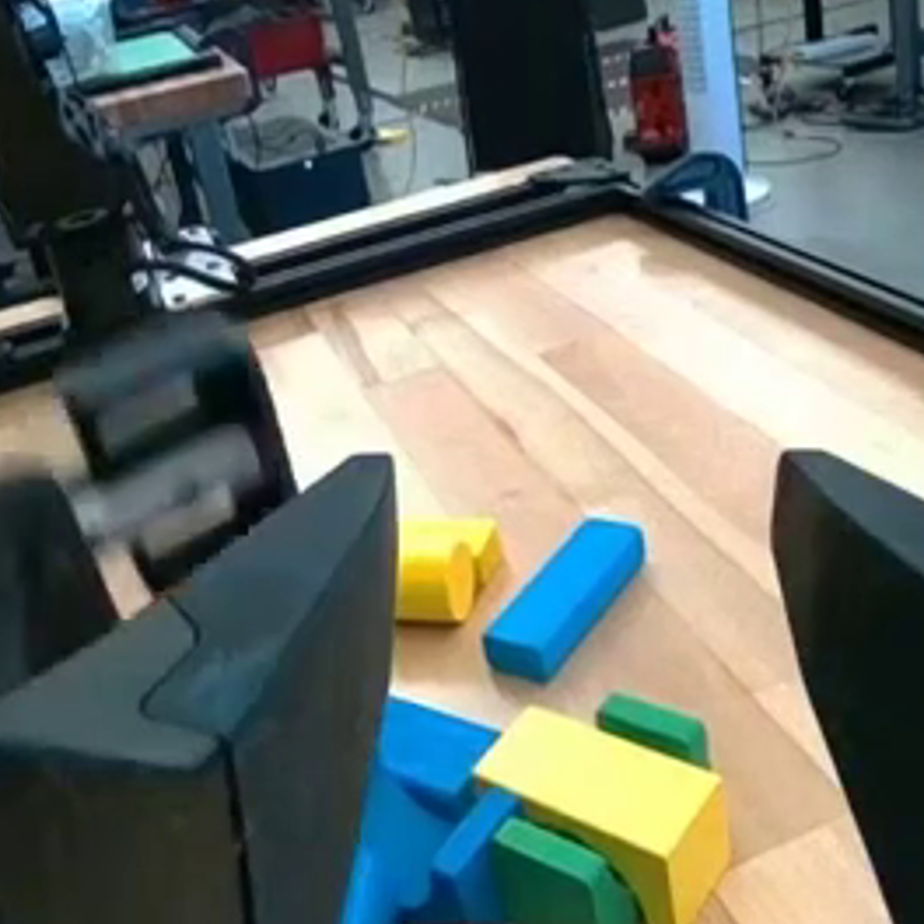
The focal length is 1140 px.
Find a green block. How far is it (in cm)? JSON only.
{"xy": [638, 722], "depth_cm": 31.2}
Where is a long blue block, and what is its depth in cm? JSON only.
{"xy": [561, 603], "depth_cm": 39.0}
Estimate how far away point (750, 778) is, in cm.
32.2
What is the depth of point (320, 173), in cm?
268.3
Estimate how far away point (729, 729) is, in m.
0.341
